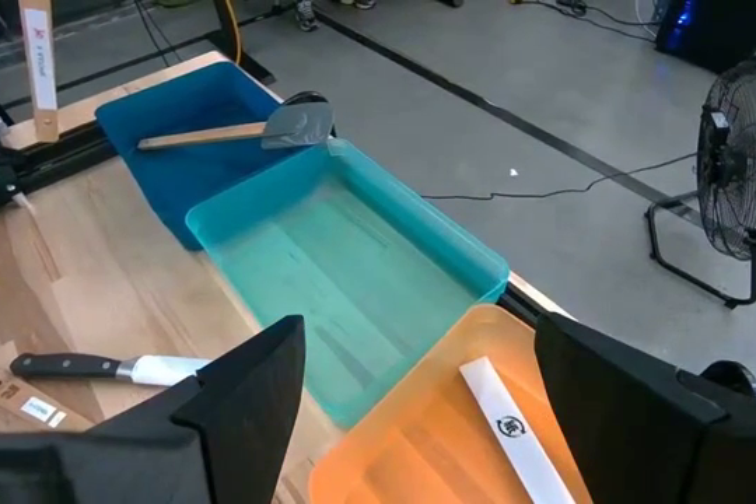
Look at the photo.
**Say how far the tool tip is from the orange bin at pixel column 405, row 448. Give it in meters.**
Estimated at 0.267 meters.

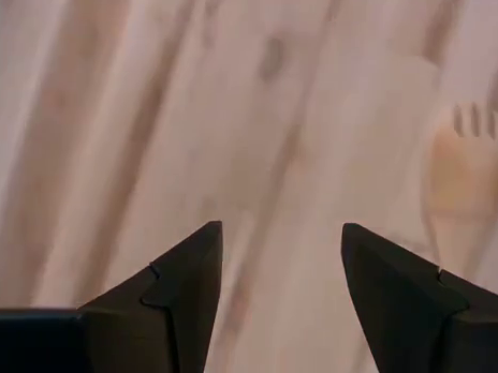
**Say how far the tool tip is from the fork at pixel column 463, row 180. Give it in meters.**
Estimated at 0.196 meters.

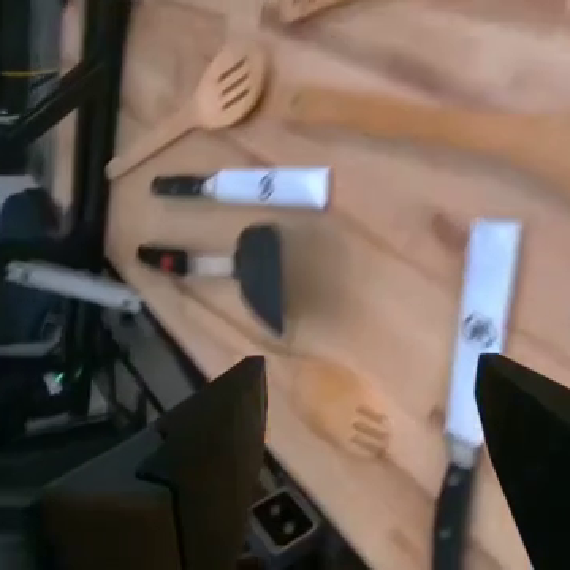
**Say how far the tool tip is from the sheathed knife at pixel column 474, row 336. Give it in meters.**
Estimated at 0.186 meters.

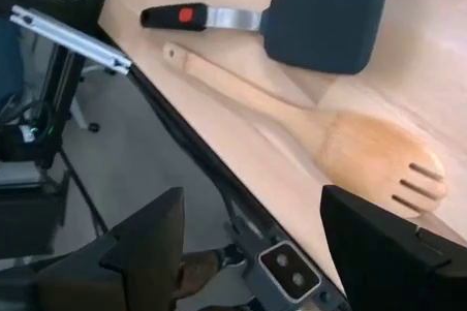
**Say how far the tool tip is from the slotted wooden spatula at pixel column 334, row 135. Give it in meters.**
Estimated at 0.162 meters.

